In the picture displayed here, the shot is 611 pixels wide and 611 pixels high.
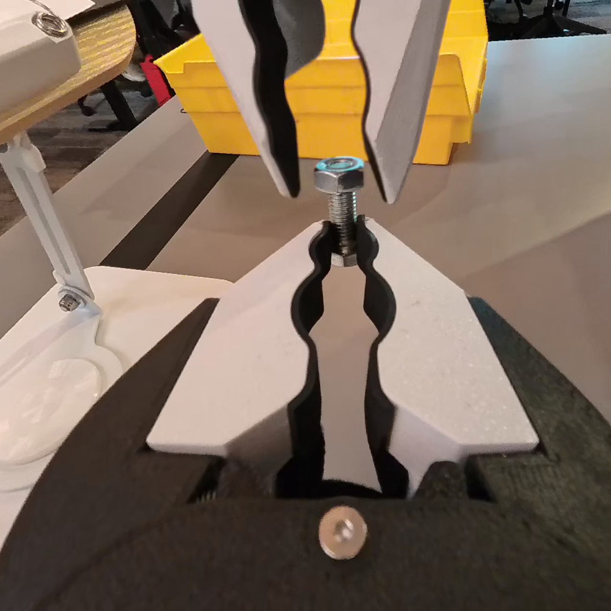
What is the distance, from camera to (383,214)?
314 mm

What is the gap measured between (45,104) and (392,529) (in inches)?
8.03

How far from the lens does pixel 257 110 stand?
119 millimetres

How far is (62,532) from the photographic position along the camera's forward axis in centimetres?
6.1

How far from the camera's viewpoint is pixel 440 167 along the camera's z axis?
1.107 feet

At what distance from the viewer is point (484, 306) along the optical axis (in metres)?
0.09

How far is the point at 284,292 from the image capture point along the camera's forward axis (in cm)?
9.8

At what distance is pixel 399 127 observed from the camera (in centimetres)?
10.4

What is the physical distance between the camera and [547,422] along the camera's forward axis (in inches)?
2.55

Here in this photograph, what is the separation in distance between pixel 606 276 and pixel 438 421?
0.24m

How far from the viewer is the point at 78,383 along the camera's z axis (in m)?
0.26

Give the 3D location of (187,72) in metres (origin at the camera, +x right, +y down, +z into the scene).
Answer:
(-0.106, -0.220, 0.352)

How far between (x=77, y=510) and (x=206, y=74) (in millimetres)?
380

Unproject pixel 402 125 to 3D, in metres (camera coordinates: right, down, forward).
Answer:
(0.029, -0.052, 0.103)

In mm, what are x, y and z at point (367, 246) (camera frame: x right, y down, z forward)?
(20, -19, 117)

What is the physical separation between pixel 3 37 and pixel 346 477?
229mm
